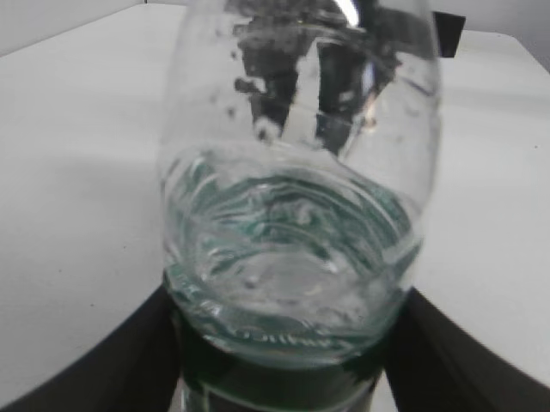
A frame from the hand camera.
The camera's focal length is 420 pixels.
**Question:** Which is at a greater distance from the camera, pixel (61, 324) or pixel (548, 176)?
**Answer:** pixel (548, 176)

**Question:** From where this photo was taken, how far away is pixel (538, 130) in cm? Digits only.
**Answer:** 40.9

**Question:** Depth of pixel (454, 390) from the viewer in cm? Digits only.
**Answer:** 7.7

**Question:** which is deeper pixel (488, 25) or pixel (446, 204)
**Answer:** pixel (488, 25)

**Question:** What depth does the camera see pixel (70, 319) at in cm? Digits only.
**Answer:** 17.8

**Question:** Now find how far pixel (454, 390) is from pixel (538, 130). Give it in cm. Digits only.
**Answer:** 40.9

